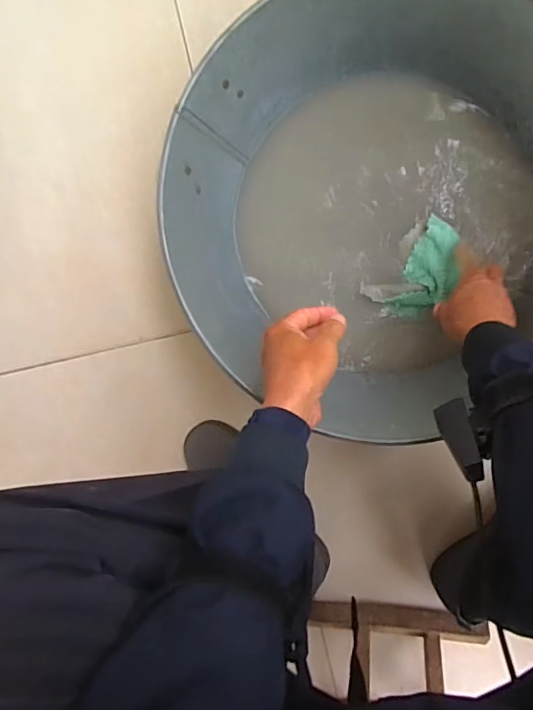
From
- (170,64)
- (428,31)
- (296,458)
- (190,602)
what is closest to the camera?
(190,602)

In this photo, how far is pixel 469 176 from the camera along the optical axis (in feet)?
1.894

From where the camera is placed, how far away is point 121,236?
2.311 ft

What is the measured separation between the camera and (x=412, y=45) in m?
0.551

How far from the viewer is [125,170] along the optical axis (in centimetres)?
69.1

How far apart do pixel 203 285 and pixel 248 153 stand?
192 millimetres

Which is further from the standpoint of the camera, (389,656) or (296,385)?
(389,656)

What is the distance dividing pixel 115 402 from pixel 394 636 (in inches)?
19.48

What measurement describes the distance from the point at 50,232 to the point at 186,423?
0.316 m

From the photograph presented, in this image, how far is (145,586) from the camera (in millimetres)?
341

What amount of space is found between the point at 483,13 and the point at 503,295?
29.6 centimetres

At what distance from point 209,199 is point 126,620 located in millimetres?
435

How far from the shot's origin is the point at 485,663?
581mm

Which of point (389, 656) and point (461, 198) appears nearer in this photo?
point (461, 198)

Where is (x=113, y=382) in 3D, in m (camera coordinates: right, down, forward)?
(-0.197, 0.034, 0.714)

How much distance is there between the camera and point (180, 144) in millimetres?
531

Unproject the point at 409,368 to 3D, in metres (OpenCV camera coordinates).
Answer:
(0.188, 0.016, 0.622)

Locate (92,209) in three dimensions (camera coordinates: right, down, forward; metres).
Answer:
(-0.225, -0.197, 0.701)

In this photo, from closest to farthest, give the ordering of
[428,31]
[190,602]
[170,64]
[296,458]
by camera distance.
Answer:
[190,602], [296,458], [428,31], [170,64]

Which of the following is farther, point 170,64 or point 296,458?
point 170,64

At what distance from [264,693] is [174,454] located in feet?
1.456

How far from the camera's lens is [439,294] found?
60.0cm

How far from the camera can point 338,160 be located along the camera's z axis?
0.602 metres
